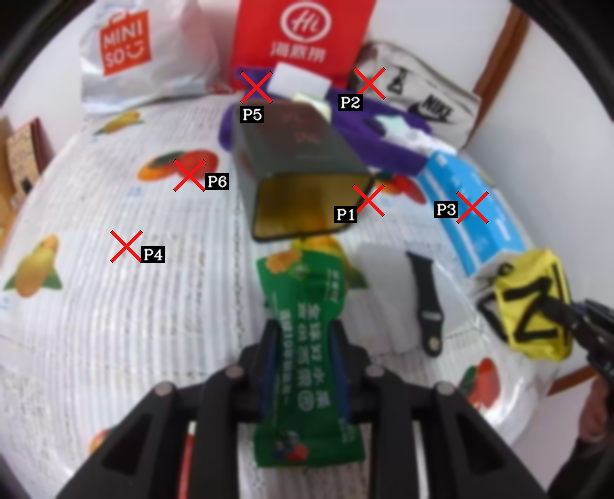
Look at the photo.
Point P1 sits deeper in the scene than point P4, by 8.9 centimeters.
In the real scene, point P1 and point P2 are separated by 34.7 centimeters, point to point.
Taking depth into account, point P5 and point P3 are 31.0 centimeters apart.
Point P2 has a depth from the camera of 36.3 centimeters.
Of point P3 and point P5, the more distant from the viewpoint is point P5.
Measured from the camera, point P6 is 18.7 centimeters away.
